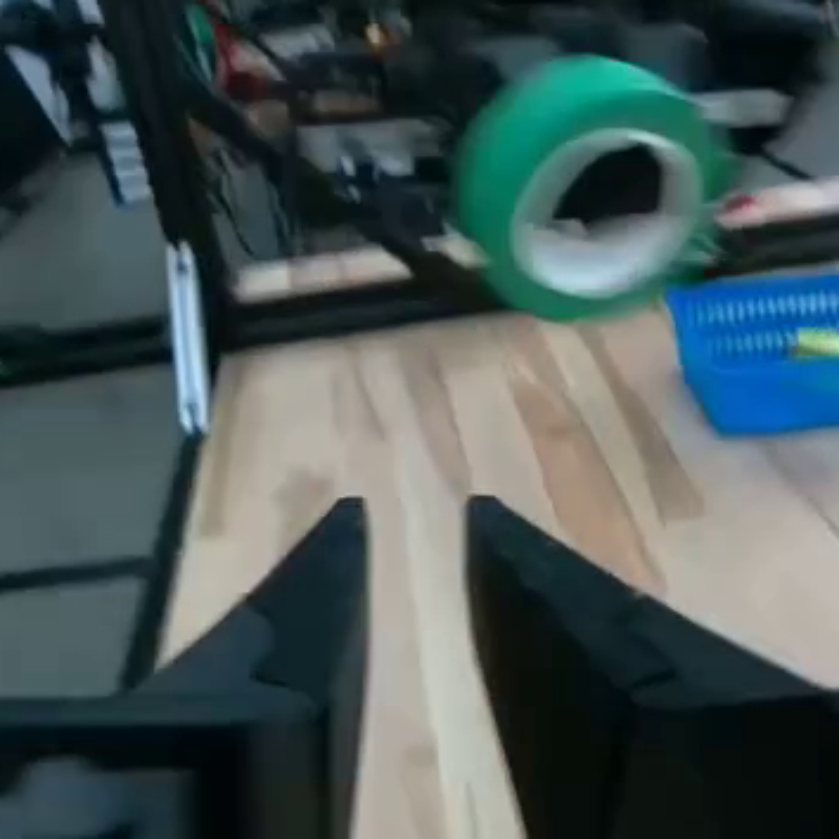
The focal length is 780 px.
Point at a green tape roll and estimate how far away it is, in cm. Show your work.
Pixel: (591, 105)
Edge pixels: (487, 260), (698, 106)
Span in pixels = √((698 - 487)² + (260 - 106)²) = 261 px
Physical span ≈ 7.0 cm
Distance = focal length · physical span / span in pixels = 780 · 7.0 / 261 = 20.9 cm
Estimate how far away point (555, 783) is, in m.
0.075
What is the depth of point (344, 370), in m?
0.633
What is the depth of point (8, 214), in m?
3.678
